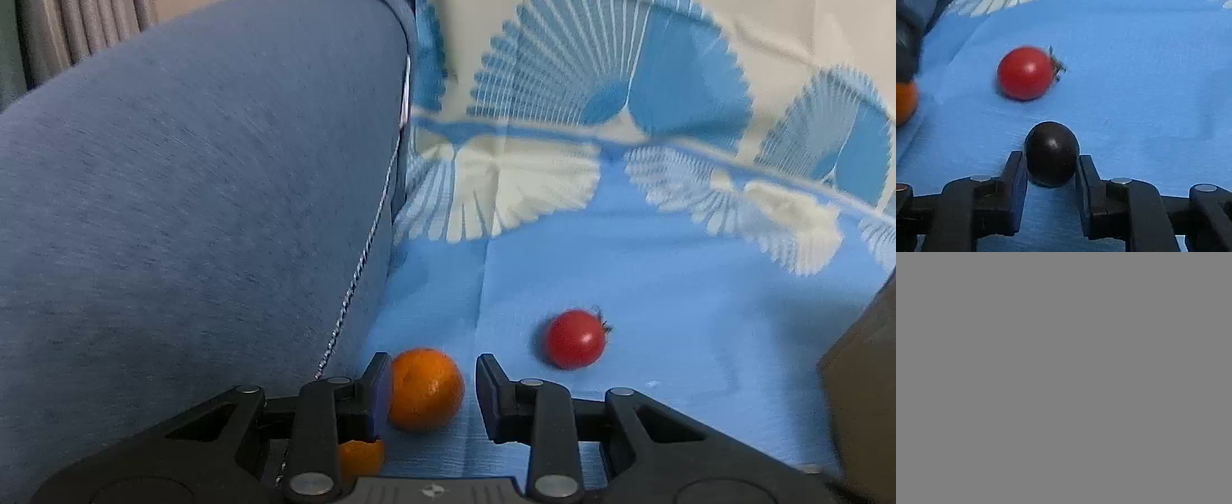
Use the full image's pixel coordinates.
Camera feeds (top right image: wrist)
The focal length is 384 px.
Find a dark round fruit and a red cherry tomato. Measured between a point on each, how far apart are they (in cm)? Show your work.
Dark round fruit: pixel (1052, 153), depth: about 13.7 cm
Red cherry tomato: pixel (1026, 73), depth: about 21.3 cm
Difference in the image plane: about 3.3 cm
Depth difference = 21.3 - 13.7 = 7.6 cm
Straight-line distance = sqrt(difference in the image plane^2 + depth difference^2) = sqrt(3.3^2 + 7.6^2) = 8.3 cm
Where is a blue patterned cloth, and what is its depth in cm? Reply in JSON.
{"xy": [1210, 98], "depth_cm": 21.2}
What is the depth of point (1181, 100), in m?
0.213
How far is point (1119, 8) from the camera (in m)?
0.296
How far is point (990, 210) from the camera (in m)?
0.092
